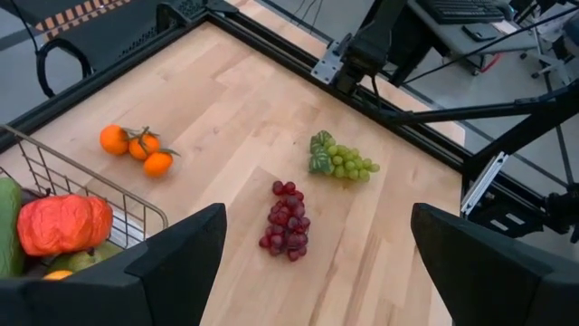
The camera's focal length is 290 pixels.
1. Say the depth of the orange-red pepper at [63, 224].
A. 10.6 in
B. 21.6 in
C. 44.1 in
A
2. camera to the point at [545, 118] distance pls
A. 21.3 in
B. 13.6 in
A
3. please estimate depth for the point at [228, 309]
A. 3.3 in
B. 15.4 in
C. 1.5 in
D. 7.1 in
B
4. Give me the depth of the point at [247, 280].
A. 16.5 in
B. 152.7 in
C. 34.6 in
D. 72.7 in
A
